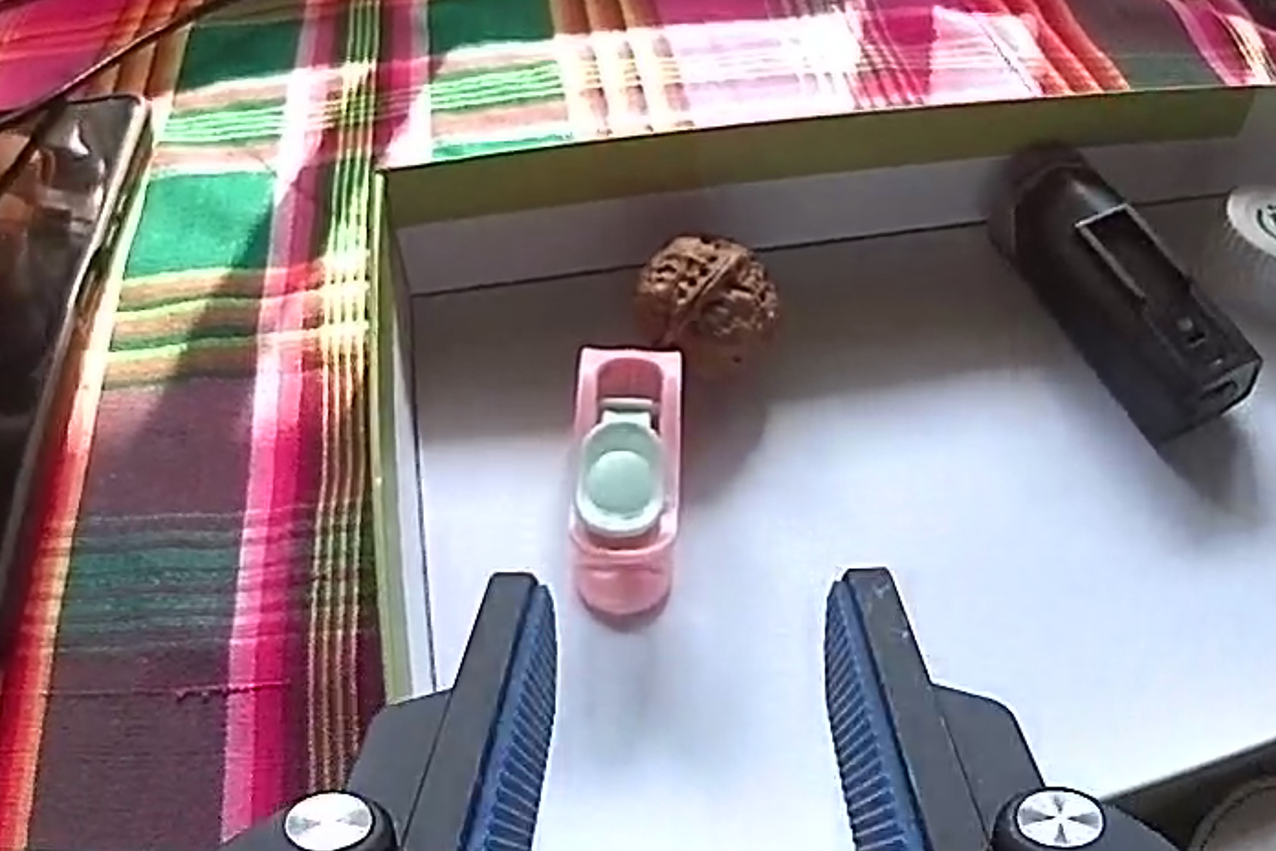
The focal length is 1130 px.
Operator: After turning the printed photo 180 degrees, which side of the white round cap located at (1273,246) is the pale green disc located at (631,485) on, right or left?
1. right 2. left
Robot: 1. right
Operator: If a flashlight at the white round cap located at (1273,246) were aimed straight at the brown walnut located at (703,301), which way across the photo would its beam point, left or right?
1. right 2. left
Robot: 2. left
